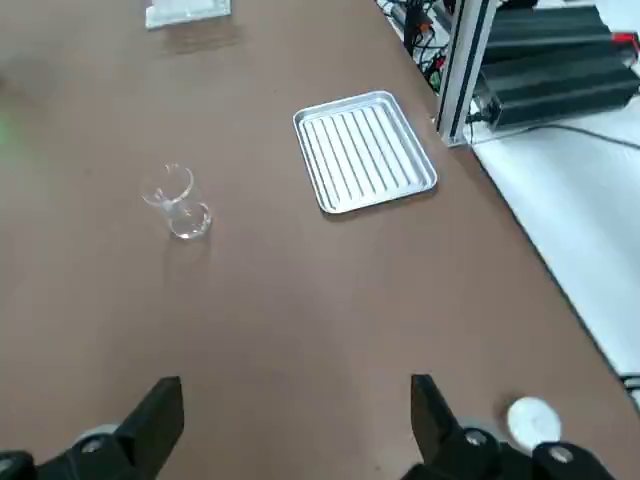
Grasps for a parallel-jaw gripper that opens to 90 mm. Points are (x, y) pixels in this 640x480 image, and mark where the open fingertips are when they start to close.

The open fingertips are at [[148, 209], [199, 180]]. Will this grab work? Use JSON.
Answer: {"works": true}

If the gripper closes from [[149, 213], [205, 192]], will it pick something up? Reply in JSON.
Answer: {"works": true}

